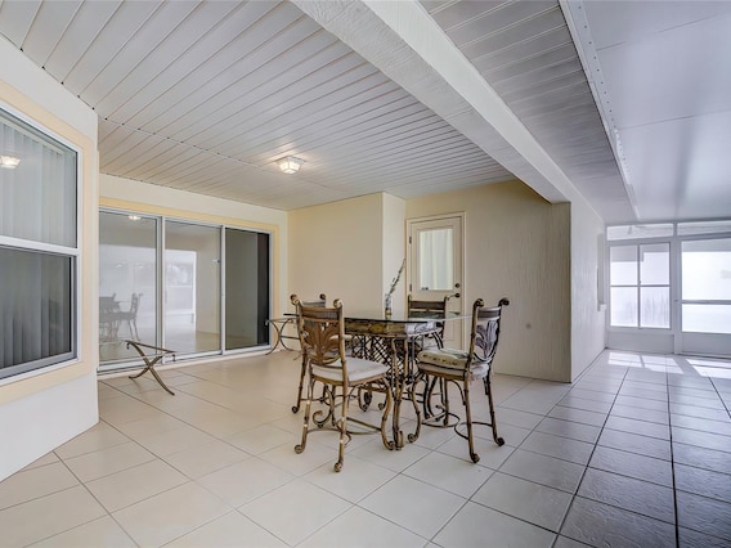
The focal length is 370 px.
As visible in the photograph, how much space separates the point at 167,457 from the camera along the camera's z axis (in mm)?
2378

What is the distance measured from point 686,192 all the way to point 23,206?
6907 millimetres

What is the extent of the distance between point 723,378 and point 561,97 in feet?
15.3

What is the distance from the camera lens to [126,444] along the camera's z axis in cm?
255

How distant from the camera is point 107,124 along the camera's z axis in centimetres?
314

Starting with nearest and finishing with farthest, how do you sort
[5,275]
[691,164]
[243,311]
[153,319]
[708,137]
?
[5,275]
[708,137]
[691,164]
[153,319]
[243,311]

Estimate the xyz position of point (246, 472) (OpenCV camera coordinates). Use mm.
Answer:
(-711, 1184, 2193)

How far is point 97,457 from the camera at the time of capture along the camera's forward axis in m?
2.35

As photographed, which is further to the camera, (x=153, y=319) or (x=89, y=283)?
(x=153, y=319)

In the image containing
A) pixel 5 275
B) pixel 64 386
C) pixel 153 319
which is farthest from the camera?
pixel 153 319

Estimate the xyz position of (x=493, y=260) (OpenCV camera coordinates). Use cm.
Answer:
(168, -18, 494)

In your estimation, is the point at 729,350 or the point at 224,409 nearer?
the point at 224,409

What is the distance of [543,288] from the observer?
458 centimetres

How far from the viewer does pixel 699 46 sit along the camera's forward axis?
6.59 feet

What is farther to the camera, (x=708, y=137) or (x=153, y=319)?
(x=153, y=319)

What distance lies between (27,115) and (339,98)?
1.98 meters

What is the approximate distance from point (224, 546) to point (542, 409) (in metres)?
2.91

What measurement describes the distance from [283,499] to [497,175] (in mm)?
4095

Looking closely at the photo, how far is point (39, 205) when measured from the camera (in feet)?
7.82

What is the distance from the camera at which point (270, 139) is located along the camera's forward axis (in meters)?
3.44

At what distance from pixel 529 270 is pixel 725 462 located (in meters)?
2.58

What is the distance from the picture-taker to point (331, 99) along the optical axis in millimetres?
2717

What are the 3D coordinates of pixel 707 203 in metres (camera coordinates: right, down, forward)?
(5.01, -1.03, 5.60)
